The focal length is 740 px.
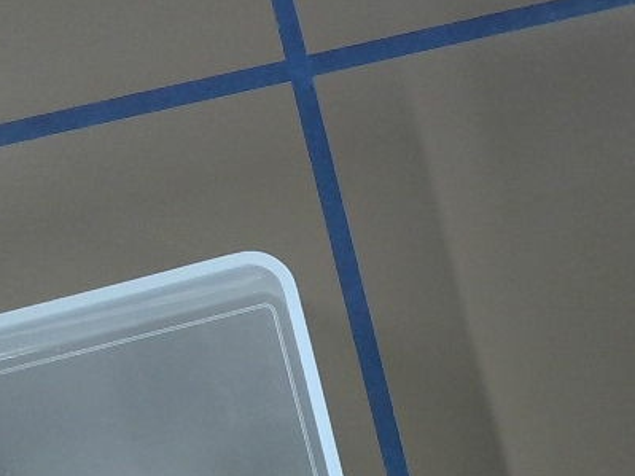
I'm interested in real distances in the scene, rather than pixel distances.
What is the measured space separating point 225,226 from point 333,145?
6.1 centimetres

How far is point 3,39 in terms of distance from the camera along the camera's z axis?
347 mm

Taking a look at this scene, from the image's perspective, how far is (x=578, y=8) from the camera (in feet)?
1.13

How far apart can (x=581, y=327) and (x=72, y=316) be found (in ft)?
0.72

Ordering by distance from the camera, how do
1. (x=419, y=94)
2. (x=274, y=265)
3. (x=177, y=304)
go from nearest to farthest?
(x=274, y=265), (x=177, y=304), (x=419, y=94)

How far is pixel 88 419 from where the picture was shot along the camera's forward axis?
33.0 cm

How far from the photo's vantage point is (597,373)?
32.9cm

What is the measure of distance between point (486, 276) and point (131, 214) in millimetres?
162

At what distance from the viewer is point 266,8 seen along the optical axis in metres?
0.35

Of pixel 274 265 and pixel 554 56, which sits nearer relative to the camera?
pixel 274 265

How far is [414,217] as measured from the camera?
0.34m

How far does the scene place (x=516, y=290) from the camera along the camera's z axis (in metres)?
0.33

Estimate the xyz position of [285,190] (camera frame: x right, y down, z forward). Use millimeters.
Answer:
(-14, -21, 339)

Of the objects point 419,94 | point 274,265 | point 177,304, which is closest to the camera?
point 274,265

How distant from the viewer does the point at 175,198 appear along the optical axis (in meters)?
0.34

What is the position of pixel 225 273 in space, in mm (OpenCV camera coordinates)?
(-30, 12, 244)

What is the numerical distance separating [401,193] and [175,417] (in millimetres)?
143

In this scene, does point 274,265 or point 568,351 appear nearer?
point 274,265

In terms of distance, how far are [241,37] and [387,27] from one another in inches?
2.63

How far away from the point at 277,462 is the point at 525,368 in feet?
0.39

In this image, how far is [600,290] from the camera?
333mm

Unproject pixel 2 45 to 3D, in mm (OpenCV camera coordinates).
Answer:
(-140, -86, 347)
